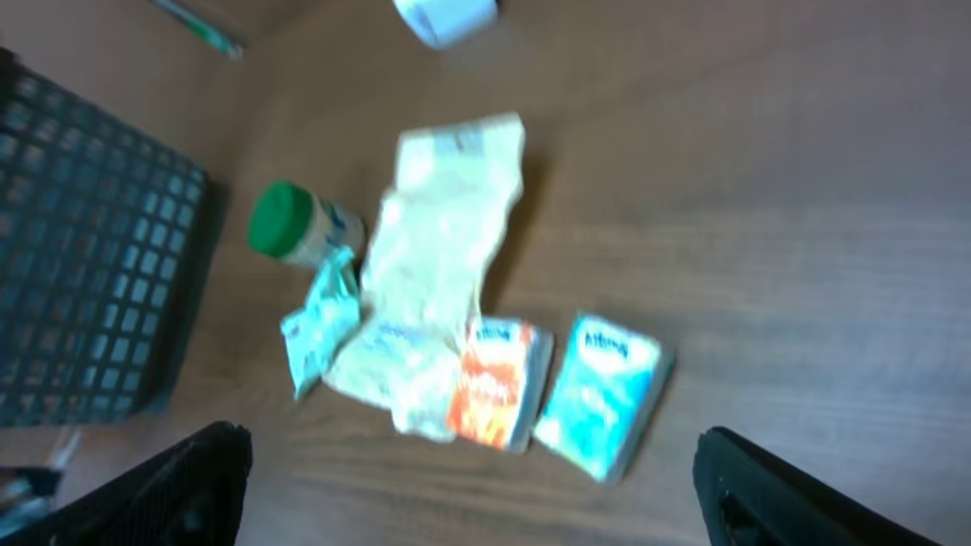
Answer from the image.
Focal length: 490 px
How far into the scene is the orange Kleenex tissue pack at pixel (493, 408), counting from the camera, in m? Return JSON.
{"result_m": 0.30}
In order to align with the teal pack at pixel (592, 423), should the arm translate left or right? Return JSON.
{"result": "right"}
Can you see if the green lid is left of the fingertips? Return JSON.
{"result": true}
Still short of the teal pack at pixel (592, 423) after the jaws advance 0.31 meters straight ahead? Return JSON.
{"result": false}
